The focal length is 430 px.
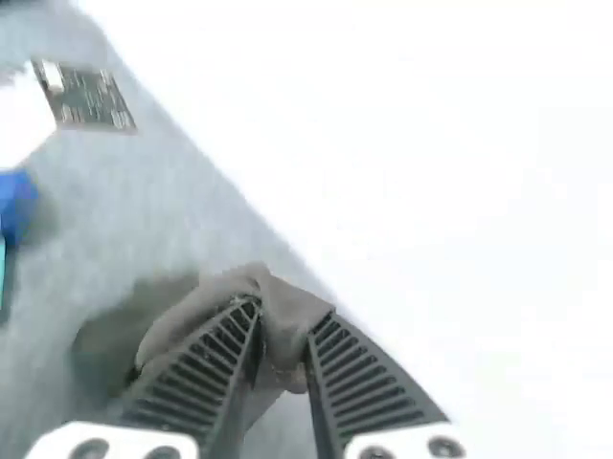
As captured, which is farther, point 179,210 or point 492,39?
point 179,210

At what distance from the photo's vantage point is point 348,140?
0.513 m

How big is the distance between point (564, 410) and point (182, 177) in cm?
52.1

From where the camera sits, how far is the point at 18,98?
49.7 centimetres

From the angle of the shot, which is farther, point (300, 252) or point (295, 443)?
point (300, 252)

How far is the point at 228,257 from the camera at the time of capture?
19.86 inches

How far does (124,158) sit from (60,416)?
0.296 m

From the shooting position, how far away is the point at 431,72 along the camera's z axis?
1.484 feet

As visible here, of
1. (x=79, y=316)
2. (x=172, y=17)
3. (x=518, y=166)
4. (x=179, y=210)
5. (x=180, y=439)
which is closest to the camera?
(x=180, y=439)

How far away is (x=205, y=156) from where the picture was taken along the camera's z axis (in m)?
0.587

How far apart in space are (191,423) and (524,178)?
0.442 meters

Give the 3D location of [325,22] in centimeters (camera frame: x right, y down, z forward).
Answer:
(1.0, -22.8, 47.6)

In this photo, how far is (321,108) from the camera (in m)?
0.515

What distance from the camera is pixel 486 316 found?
0.499 m

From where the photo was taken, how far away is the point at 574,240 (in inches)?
17.13

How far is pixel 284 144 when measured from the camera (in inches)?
22.33

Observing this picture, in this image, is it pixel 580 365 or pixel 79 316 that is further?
pixel 580 365

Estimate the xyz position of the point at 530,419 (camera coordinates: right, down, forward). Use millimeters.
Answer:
(245, 217, 495)

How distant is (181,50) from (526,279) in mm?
527

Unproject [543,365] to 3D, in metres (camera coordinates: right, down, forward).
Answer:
(0.251, 0.150, 0.478)

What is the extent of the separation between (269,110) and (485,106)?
26.1 centimetres

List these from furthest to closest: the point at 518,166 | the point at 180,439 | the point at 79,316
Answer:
the point at 518,166
the point at 79,316
the point at 180,439
